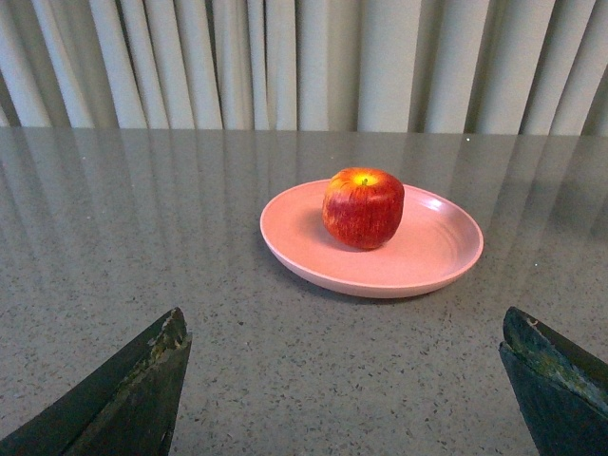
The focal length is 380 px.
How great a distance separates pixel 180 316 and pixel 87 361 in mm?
187

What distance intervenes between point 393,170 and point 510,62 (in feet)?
1.085

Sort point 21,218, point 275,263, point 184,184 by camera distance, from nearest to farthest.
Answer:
point 275,263 → point 21,218 → point 184,184

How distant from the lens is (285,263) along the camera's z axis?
296 mm

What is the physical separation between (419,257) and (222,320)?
0.583 ft

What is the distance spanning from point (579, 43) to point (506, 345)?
77.0 cm

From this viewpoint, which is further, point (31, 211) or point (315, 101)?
point (315, 101)

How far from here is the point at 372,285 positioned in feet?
0.871

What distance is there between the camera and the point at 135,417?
73 mm

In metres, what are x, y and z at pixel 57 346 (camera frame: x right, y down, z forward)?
(-0.161, 0.074, 0.246)

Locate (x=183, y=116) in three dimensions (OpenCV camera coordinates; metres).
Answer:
(-0.224, -0.218, 0.704)

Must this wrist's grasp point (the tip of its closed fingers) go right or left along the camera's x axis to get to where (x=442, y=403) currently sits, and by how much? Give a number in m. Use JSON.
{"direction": "right", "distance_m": 0.069}

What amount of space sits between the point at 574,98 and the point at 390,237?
0.608 m

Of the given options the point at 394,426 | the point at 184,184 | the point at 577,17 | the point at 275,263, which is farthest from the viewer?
the point at 577,17

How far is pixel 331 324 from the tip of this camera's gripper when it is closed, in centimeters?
17.2

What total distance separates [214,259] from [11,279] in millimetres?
163

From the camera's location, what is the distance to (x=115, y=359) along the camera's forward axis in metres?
0.077

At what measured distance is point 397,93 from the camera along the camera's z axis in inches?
27.15

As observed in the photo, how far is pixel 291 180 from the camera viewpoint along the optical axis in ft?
1.671

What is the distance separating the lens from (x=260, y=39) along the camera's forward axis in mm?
630

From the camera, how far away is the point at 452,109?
0.703 metres

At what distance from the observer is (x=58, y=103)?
712mm

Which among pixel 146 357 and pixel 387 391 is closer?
pixel 146 357

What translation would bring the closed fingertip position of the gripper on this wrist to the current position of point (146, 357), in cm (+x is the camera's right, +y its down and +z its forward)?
(-4.1, 0.4, -2.5)

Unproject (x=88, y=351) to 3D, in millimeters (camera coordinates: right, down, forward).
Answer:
(-139, 76, 242)

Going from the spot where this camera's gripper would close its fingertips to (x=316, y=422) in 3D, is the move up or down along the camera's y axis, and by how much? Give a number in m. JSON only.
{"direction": "down", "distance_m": 0.080}
